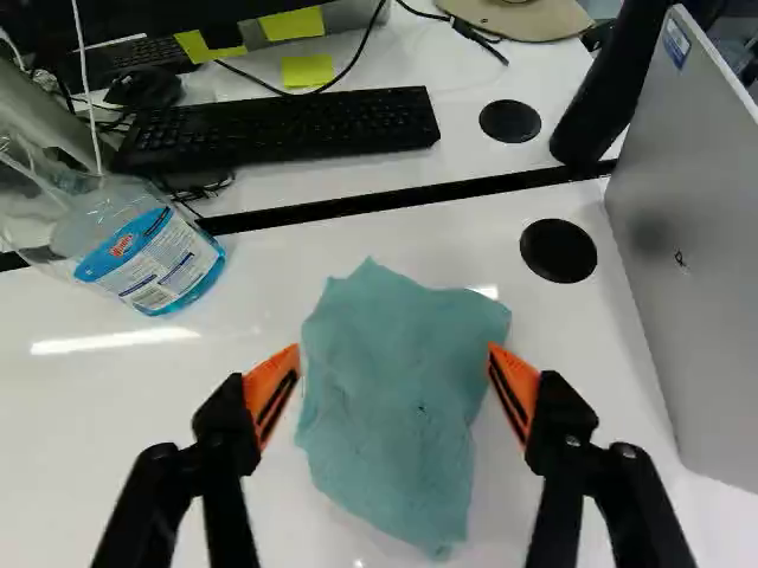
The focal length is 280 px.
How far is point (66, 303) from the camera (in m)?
0.340
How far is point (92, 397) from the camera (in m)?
0.298
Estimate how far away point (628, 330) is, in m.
0.304
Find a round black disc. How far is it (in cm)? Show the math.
Pixel: (560, 251)
Endpoints: (520, 251), (596, 251)
Span in pixels = 596 - 520 = 76 px
True span ≈ 9.1 cm
Depth = focal length × true span / span in pixels = 280 × 9.1 / 76 = 33.5 cm
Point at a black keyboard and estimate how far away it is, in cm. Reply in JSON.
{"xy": [284, 130], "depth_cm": 38.7}
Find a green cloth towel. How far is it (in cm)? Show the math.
Pixel: (396, 415)
Endpoints: (366, 520), (414, 282)
Span in pixels = √((414 - 366)² + (520 - 282)²) = 243 px
True span ≈ 22.3 cm
Depth = focal length × true span / span in pixels = 280 × 22.3 / 243 = 25.7 cm
